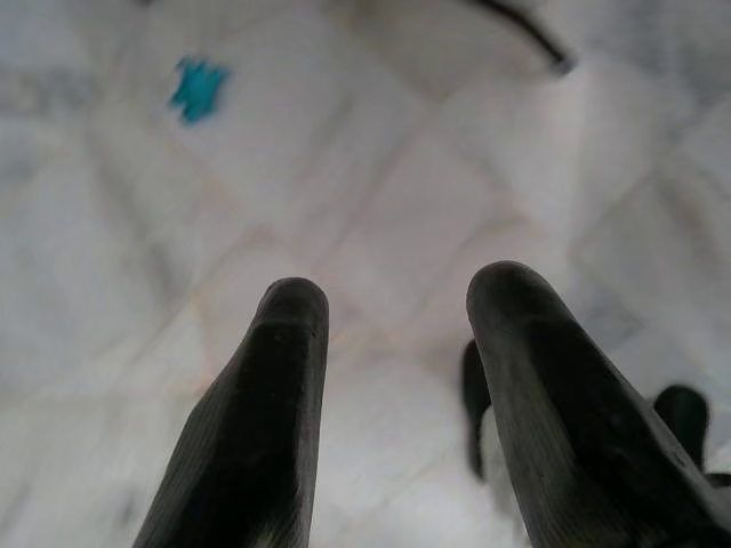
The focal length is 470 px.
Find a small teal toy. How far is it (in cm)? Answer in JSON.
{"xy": [201, 77], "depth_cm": 72.5}
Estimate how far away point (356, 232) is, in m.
0.657
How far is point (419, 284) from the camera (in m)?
0.641
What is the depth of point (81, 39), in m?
0.773
